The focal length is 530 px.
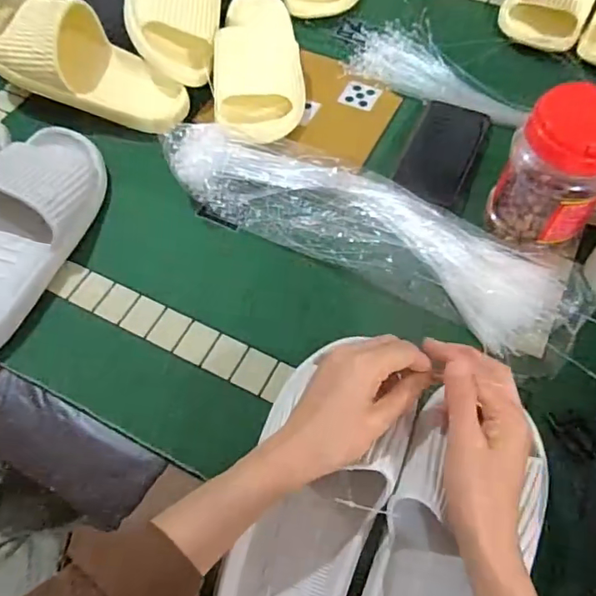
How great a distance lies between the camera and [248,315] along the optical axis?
511 millimetres

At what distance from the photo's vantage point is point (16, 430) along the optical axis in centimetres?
45.0

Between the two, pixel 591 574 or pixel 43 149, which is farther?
pixel 43 149

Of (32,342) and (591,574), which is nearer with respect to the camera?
(591,574)

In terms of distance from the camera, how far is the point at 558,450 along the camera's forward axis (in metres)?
0.437

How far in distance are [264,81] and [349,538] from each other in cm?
52.9

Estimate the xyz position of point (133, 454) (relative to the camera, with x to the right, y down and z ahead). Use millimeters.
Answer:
(-139, 133, 439)

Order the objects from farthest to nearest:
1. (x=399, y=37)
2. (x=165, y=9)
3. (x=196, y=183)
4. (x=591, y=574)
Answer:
(x=399, y=37)
(x=165, y=9)
(x=196, y=183)
(x=591, y=574)

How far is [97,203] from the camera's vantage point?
0.579 meters

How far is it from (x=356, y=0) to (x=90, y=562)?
79.4 centimetres

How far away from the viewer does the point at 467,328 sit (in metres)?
0.501

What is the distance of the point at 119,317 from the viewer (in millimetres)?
513

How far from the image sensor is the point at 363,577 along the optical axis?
15.31 inches

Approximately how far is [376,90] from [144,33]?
0.949ft

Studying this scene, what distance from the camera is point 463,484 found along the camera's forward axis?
0.343m

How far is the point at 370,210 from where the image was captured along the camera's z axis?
22.07 inches

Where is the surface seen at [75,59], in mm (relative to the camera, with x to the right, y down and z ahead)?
(-261, -278, 635)

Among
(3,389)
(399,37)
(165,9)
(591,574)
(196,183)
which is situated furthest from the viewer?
(399,37)

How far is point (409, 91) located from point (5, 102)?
517mm

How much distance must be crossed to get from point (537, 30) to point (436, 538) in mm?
658

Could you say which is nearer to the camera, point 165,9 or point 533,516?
point 533,516

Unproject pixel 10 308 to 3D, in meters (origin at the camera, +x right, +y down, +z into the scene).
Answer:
(-0.276, 0.011, 0.501)

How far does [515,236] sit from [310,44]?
0.393 metres
